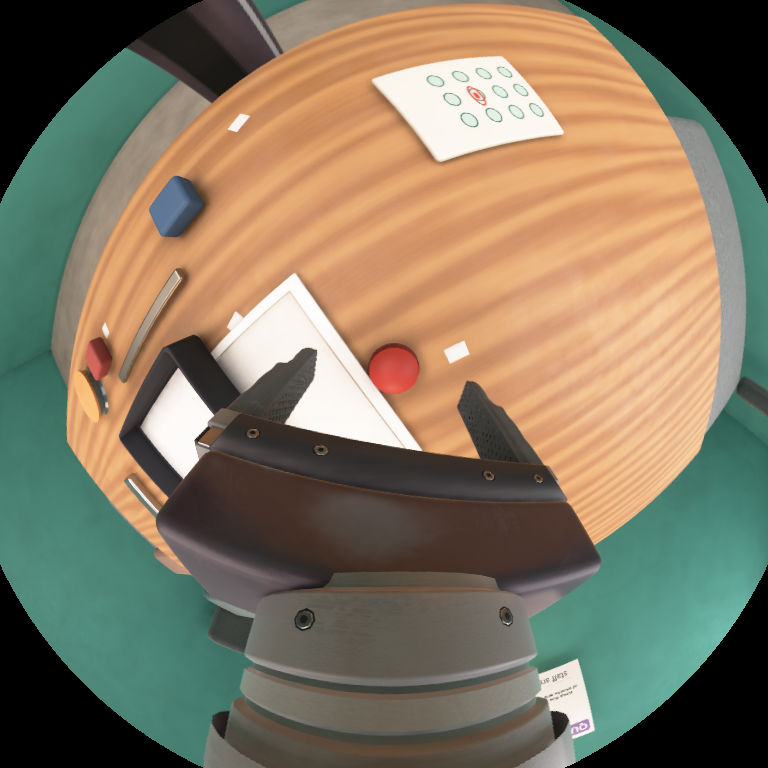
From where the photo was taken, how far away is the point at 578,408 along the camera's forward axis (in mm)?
249

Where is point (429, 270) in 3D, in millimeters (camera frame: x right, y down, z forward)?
(38, -96, 199)

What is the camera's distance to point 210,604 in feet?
4.962

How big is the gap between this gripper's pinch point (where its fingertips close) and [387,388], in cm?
4.2

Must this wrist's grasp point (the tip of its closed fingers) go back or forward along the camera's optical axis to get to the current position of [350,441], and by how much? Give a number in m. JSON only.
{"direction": "back", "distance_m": 0.112}

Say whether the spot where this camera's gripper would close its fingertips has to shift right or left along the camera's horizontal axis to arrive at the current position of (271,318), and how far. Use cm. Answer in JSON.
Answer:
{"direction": "left", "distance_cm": 10.9}

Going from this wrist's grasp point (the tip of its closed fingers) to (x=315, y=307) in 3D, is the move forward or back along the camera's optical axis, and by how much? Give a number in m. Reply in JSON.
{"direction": "forward", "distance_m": 0.023}

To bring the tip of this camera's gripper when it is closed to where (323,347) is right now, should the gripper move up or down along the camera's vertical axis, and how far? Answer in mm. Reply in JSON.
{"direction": "up", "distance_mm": 30}

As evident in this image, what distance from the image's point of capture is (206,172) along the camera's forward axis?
0.496ft

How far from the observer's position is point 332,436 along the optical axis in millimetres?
74

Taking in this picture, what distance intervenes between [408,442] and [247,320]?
7.98 inches

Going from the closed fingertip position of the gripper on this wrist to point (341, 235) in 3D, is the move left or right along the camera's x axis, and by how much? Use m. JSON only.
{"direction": "left", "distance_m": 0.040}

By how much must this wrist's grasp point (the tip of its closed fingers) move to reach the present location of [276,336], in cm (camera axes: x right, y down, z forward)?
(-10.6, -4.1, 3.7)

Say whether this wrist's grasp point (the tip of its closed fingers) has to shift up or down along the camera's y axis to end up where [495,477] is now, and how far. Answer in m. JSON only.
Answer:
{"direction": "down", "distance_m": 0.032}

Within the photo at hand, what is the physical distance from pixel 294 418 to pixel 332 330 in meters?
0.105

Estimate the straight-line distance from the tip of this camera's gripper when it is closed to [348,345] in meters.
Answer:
0.064

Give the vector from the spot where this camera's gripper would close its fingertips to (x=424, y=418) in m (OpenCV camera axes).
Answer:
(0.036, 0.038, 0.070)

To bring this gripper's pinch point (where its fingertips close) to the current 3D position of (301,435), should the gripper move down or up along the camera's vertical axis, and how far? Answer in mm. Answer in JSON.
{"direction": "down", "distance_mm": 18}

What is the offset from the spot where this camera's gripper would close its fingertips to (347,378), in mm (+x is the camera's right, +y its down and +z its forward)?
(-39, -2, 53)

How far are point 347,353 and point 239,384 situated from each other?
4.98 inches
